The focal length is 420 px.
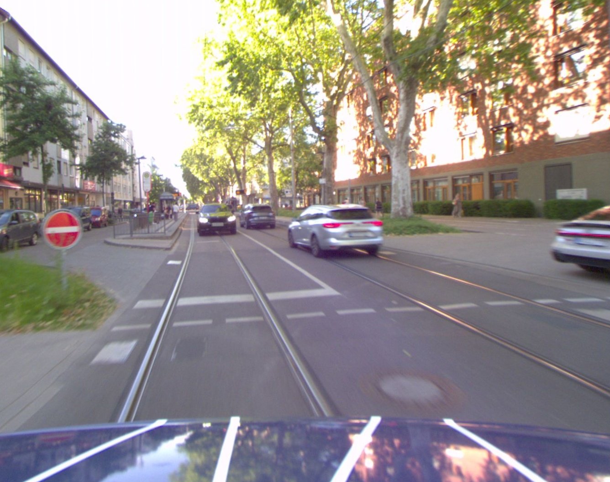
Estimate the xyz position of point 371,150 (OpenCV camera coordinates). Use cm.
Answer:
(693, -1043, 4851)

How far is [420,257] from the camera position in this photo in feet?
41.6

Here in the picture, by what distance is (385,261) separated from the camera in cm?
1150

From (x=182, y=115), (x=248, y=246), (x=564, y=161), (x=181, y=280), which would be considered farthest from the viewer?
(x=182, y=115)

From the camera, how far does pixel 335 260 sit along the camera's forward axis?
12122mm

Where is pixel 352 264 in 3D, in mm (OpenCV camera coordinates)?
(1103, 594, 11357)

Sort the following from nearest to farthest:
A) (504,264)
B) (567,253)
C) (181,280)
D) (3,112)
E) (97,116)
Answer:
(567,253) → (181,280) → (504,264) → (3,112) → (97,116)

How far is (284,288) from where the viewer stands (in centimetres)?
837

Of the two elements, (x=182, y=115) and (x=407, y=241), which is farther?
(x=182, y=115)

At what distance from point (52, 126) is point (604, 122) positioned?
28357 mm

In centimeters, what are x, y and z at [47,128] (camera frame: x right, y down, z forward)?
(-1377, -594, 1967)

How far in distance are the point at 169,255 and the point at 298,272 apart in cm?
533

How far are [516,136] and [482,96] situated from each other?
441 centimetres

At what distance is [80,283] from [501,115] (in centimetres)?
2915

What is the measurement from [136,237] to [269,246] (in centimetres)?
746

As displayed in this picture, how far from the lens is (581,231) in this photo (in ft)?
28.2

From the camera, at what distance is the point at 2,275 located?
7084mm

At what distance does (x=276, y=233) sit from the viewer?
2288cm

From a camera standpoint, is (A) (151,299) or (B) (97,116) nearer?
(A) (151,299)

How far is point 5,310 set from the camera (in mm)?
5865

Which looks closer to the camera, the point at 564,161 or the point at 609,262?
the point at 609,262

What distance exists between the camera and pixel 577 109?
24.2 m

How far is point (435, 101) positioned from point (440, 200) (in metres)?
8.34
